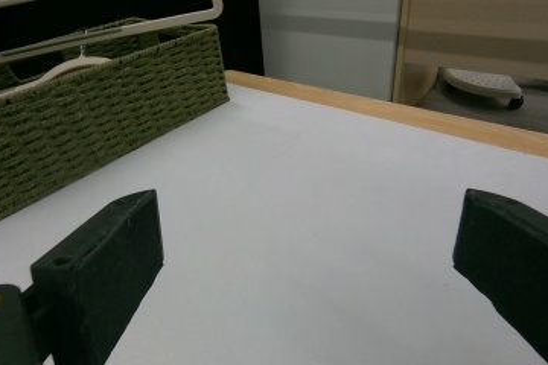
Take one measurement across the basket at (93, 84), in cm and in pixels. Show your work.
Real span ≈ 11.3 cm
Opposite edges: (68, 76), (110, 160)
Span in the image = √((110 - 68)² + (160 - 76)²) = 94 px
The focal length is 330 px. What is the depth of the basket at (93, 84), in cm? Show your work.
Depth = focal length · real span / span in the image = 330 · 11.3 / 94 = 39.7 cm
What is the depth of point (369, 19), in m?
1.383
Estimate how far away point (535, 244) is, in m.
0.072
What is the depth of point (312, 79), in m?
1.697
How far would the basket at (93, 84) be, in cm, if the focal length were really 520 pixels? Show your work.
Depth = focal length · real span / span in the image = 520 · 11.3 / 94 = 62.5 cm
